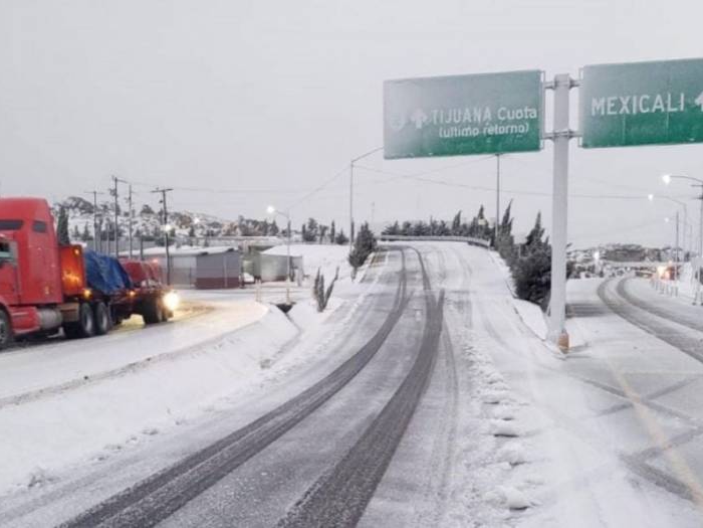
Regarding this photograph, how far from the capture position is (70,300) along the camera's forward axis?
2045cm

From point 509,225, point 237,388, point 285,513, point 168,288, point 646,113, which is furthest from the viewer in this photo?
point 509,225

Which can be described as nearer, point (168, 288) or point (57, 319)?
point (57, 319)

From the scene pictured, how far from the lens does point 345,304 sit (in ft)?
106

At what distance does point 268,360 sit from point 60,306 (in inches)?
288

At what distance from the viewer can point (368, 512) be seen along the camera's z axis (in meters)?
5.86

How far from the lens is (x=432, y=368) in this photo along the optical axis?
1527cm

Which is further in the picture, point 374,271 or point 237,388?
point 374,271

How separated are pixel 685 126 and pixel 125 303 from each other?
60.5 ft

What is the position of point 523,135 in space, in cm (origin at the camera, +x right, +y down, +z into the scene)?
(470, -352, 1911)

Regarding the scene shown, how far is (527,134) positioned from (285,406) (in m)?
11.7

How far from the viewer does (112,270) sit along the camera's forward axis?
23.5 meters

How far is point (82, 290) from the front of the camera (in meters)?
20.7

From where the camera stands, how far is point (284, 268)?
238ft

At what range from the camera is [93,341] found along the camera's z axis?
18.9m

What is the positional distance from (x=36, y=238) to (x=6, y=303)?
2.22 m

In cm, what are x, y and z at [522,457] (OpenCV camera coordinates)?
(185, 209, 757)

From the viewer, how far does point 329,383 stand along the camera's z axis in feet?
43.3

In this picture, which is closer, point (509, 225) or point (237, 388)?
point (237, 388)

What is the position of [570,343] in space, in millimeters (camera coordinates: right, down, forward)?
(6505, 2357, 20801)

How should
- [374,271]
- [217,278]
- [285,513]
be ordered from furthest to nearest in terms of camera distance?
[217,278] > [374,271] > [285,513]

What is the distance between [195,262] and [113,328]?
39656 millimetres

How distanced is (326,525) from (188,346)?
436 inches
